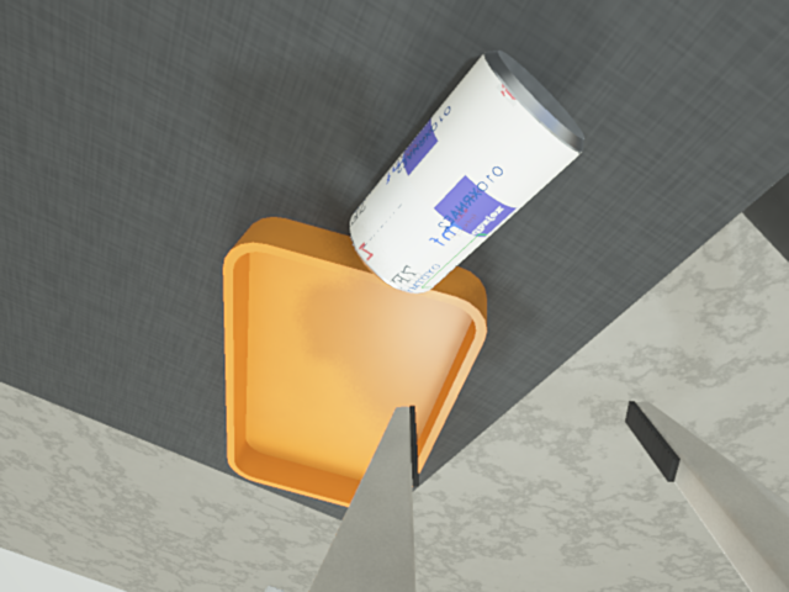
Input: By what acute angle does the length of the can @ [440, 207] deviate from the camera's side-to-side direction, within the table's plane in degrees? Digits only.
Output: 53
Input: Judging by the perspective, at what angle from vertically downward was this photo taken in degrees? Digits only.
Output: 39
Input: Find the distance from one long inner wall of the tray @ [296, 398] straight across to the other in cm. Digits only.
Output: 17.2
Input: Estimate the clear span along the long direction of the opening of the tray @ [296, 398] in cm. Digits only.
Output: 29.2
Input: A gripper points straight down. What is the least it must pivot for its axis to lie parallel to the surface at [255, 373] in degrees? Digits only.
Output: 90
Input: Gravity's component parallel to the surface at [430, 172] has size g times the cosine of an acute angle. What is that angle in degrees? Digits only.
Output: 52
